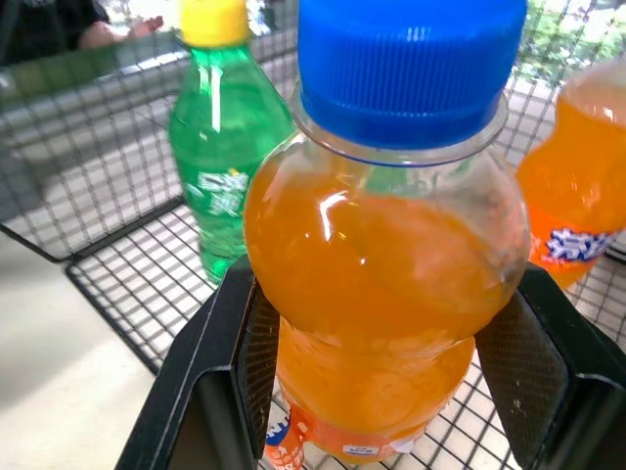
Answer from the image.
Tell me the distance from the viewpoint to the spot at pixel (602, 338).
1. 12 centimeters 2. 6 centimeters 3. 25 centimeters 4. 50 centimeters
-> 2. 6 centimeters
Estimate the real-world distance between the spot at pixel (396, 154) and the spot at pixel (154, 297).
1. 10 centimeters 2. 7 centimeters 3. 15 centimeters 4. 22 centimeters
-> 4. 22 centimeters
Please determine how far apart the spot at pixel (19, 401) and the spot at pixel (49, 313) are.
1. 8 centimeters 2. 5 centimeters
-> 2. 5 centimeters
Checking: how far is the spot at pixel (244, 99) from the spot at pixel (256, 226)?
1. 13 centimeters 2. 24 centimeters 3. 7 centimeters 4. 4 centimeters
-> 1. 13 centimeters
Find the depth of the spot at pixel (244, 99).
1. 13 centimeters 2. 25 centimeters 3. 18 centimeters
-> 3. 18 centimeters
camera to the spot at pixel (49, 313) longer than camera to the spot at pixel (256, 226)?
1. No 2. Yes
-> 2. Yes
